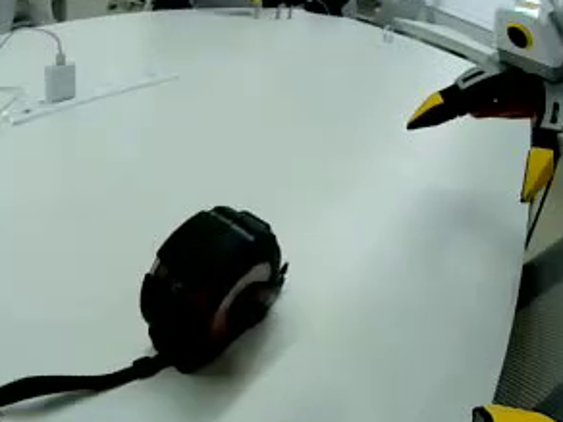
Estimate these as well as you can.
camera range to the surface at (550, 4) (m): 0.265
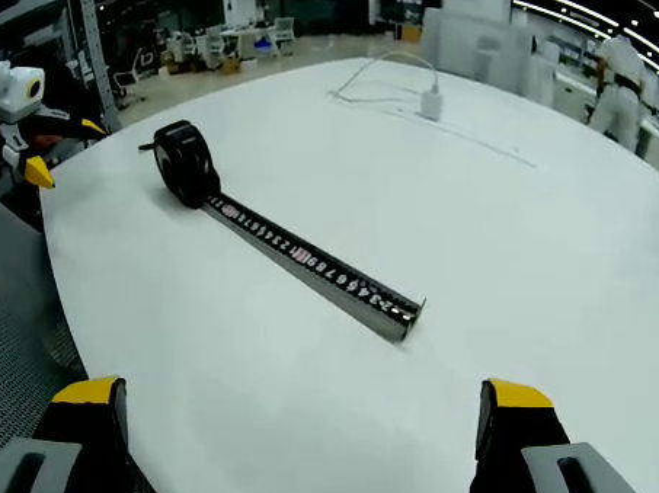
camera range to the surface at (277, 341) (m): 0.197
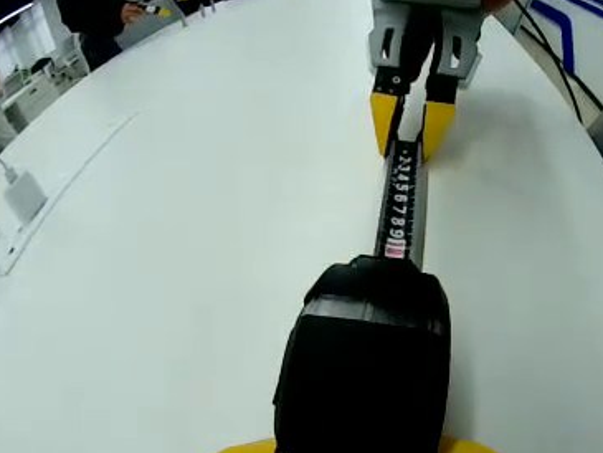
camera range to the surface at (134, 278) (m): 0.226
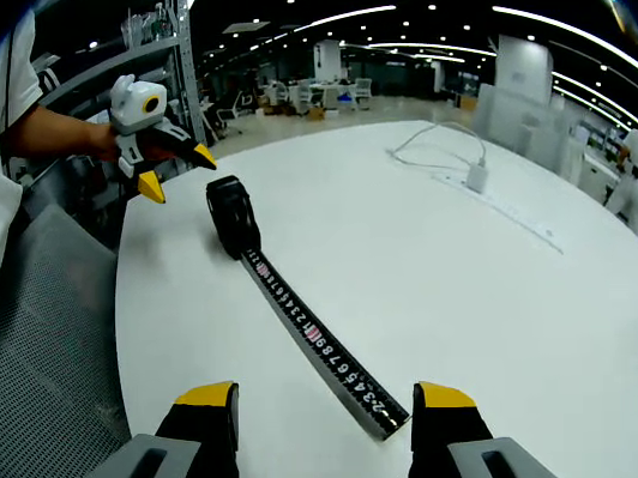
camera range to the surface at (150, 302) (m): 0.236
